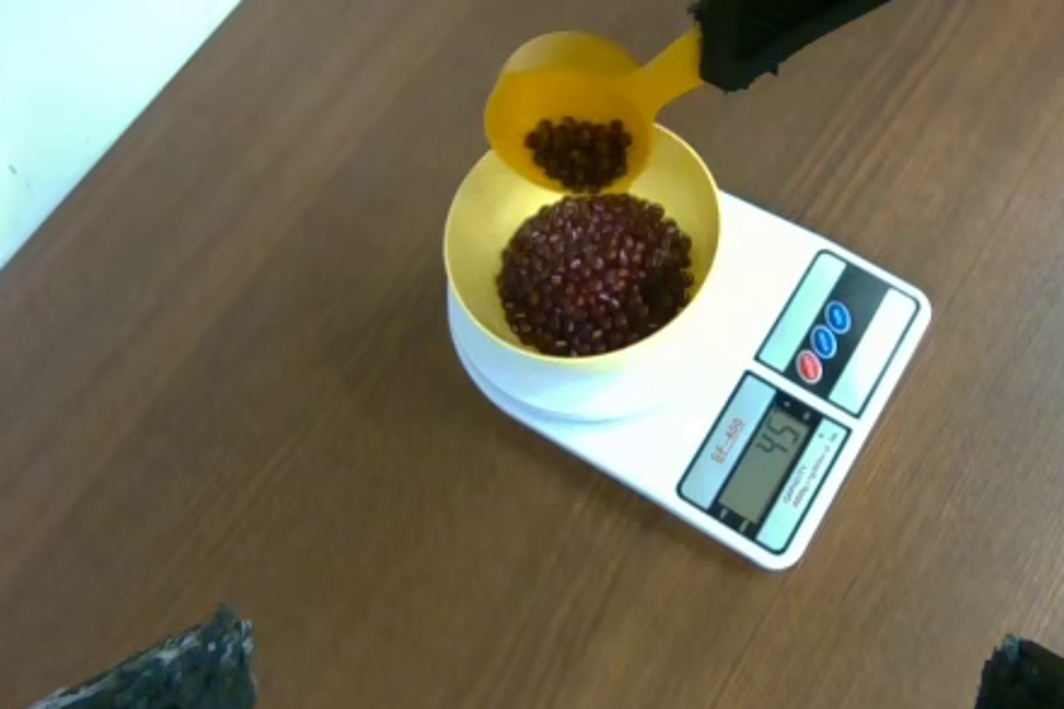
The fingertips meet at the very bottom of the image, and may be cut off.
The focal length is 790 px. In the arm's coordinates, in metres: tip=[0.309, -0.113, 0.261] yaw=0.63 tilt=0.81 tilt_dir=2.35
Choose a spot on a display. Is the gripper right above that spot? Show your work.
Display: at (748, 494)
Going straight down, the gripper lands at: (717, 680)
Gap right in the image ≈ 0.016 m
Gap up in the image ≈ 0.078 m
Image right, in the arm's axes = (cos(yaw), sin(yaw)) = (cos(0.63), sin(0.63)) = (0.808, 0.589)
Image up, in the arm's axes = (-sin(yaw), cos(yaw)) = (-0.589, 0.808)
Move = gap right × image right + gap up × image up = 0.016 × (0.808, 0.589) + 0.078 × (-0.589, 0.808) = (-0.033, 0.072) m
Goal = tip + move = (0.309, -0.113) + (-0.033, 0.072) = (0.276, -0.041) m
Length of the move = √((-0.033)² + 0.072²) = 0.079 m
Lined up (within 0.02 m)? 0.079 ≥ 0.02, so no
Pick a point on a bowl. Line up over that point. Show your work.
Bowl: at (499, 199)
Going straight down, the gripper lands at: (717, 680)
Gap right in the image ≈ -0.090 m
Gap up in the image ≈ 0.206 m
Image right, in the arm's axes = (cos(yaw), sin(yaw)) = (cos(0.63), sin(0.63)) = (0.808, 0.589)
Image up, in the arm's axes = (-sin(yaw), cos(yaw)) = (-0.589, 0.808)
Move = gap right × image right + gap up × image up = -0.090 × (0.808, 0.589) + 0.206 × (-0.589, 0.808) = (-0.194, 0.113) m
Goal = tip + move = (0.309, -0.113) + (-0.194, 0.113) = (0.115, 0.000) m
Length of the move = √((-0.194)² + 0.113²) = 0.225 m
Already lined up (within 0.02 m)? 0.225 ≥ 0.02, so no
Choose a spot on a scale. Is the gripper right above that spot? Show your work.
Scale: at (731, 431)
Going straight down, the gripper lands at: (717, 680)
Gap right in the image ≈ 0.010 m
Gap up in the image ≈ 0.108 m
Image right, in the arm's axes = (cos(yaw), sin(yaw)) = (cos(0.63), sin(0.63)) = (0.808, 0.589)
Image up, in the arm's axes = (-sin(yaw), cos(yaw)) = (-0.589, 0.808)
Move = gap right × image right + gap up × image up = 0.010 × (0.808, 0.589) + 0.108 × (-0.589, 0.808) = (-0.056, 0.093) m
Goal = tip + move = (0.309, -0.113) + (-0.056, 0.093) = (0.253, -0.020) m
Length of the move = √((-0.056)² + 0.093²) = 0.109 m
Lined up (within 0.02 m)? 0.109 ≥ 0.02, so no
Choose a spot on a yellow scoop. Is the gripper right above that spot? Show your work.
Yellow scoop: at (569, 73)
Going straight down, the gripper lands at: (717, 680)
Gap right in the image ≈ -0.040 m
Gap up in the image ≈ 0.203 m
Image right, in the arm's axes = (cos(yaw), sin(yaw)) = (cos(0.63), sin(0.63)) = (0.808, 0.589)
Image up, in the arm's axes = (-sin(yaw), cos(yaw)) = (-0.589, 0.808)
Move = gap right × image right + gap up × image up = -0.040 × (0.808, 0.589) + 0.203 × (-0.589, 0.808) = (-0.152, 0.140) m
Goal = tip + move = (0.309, -0.113) + (-0.152, 0.140) = (0.157, 0.027) m
Length of the move = √((-0.152)² + 0.140²) = 0.207 m
Lined up (within 0.02 m)? 0.207 ≥ 0.02, so no
